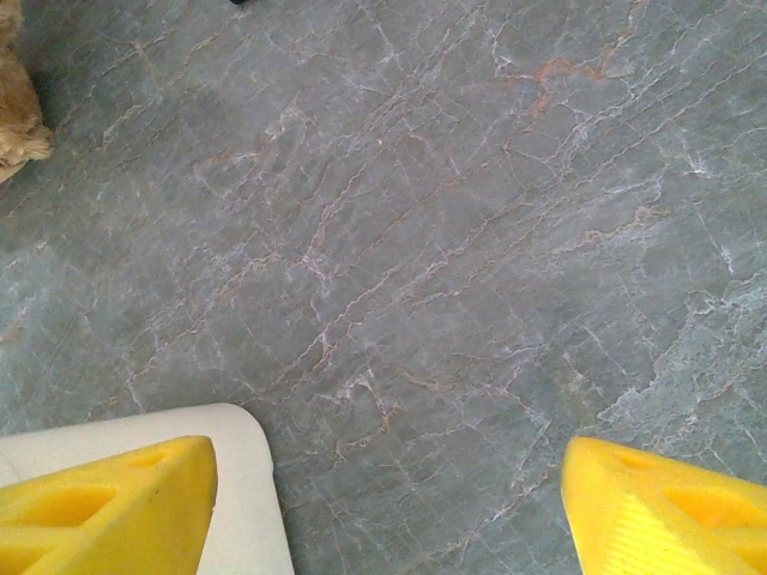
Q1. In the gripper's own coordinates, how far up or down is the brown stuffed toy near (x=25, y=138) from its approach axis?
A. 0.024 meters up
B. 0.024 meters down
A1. A. 0.024 meters up

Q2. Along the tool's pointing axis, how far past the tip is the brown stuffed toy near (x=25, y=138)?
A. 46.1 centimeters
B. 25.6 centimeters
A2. B. 25.6 centimeters

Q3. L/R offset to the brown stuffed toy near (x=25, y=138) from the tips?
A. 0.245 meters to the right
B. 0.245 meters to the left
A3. B. 0.245 meters to the left

